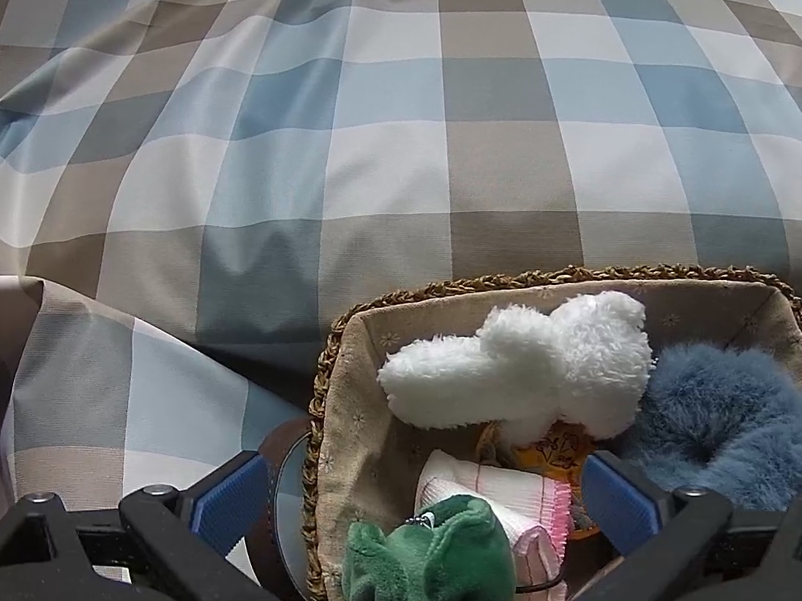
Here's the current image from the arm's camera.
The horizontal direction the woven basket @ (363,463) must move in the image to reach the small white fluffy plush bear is right.
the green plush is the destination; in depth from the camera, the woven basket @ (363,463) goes closer
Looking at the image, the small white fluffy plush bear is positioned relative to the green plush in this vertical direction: up.
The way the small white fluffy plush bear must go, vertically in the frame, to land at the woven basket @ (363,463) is down.
